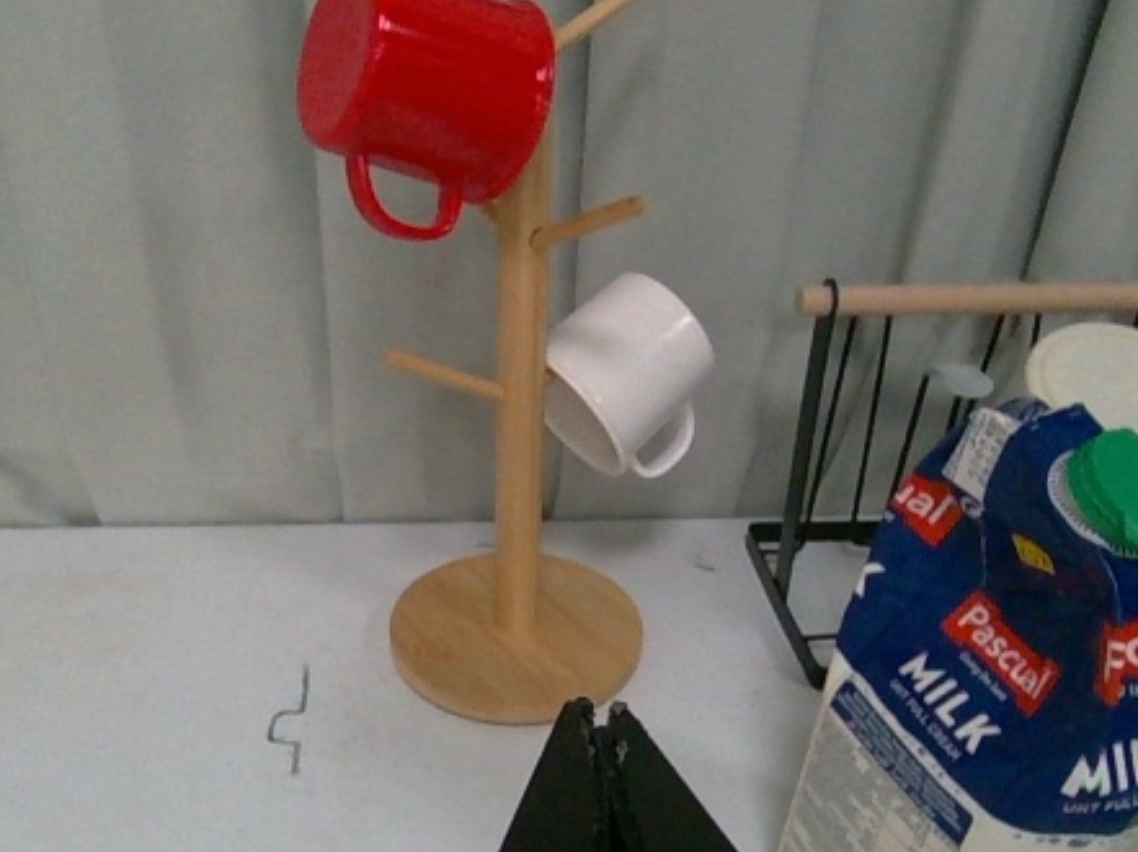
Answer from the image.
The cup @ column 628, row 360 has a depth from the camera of 44.4 cm.
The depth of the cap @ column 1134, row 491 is 25.0 cm.
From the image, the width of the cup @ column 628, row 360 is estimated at 8.4 cm.
